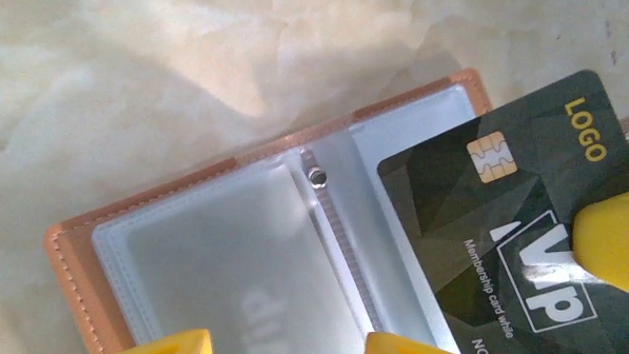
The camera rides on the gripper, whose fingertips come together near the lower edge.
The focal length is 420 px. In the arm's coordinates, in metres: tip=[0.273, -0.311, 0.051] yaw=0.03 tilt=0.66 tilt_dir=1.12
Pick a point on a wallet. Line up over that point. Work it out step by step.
Wallet: at (219, 250)
Going straight down, the gripper lands at: (255, 329)
Offset right in the image ≈ -0.011 m
Offset up in the image ≈ 0.023 m
Image right, in the arm's axes = (cos(yaw), sin(yaw)) = (cos(0.03), sin(0.03)) = (1.000, 0.030)
Image up, in the arm's axes = (-sin(yaw), cos(yaw)) = (-0.030, 1.000)
Move = offset right × image right + offset up × image up = -0.011 × (1.000, 0.030) + 0.023 × (-0.030, 1.000) = (-0.012, 0.023) m
Target = tip + move = (0.273, -0.311) + (-0.012, 0.023) = (0.261, -0.288) m
Distance to move = √((-0.012)² + 0.023²) = 0.026 m
Lined up before moving (within 0.02 m)? 0.026 ≥ 0.02, so no
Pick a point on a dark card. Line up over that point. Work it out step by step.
Dark card: at (482, 230)
Going straight down, the gripper lands at: (255, 329)
Offset right in the image ≈ 0.049 m
Offset up in the image ≈ 0.029 m
Image right, in the arm's axes = (cos(yaw), sin(yaw)) = (cos(0.03), sin(0.03)) = (1.000, 0.030)
Image up, in the arm's axes = (-sin(yaw), cos(yaw)) = (-0.030, 1.000)
Move = offset right × image right + offset up × image up = 0.049 × (1.000, 0.030) + 0.029 × (-0.030, 1.000) = (0.048, 0.030) m
Target = tip + move = (0.273, -0.311) + (0.048, 0.030) = (0.321, -0.281) m
Distance to move = √(0.048² + 0.030²) = 0.057 m
Lined up before moving (within 0.02 m)? 0.057 ≥ 0.02, so no
